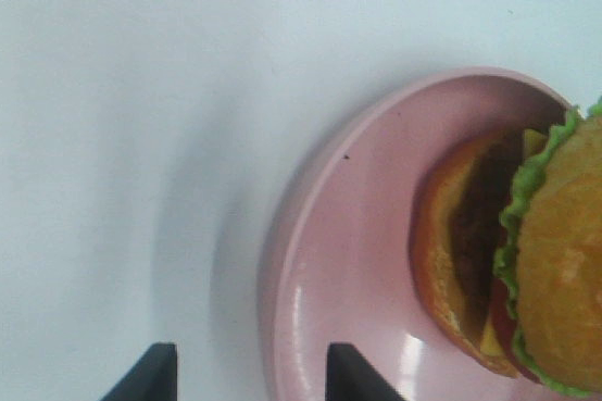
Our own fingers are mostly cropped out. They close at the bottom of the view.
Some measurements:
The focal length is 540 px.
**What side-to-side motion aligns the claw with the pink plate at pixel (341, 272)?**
right 3.9 centimeters

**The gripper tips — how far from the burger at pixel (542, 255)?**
~11.5 centimeters

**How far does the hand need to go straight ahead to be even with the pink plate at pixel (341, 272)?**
~10.6 centimeters

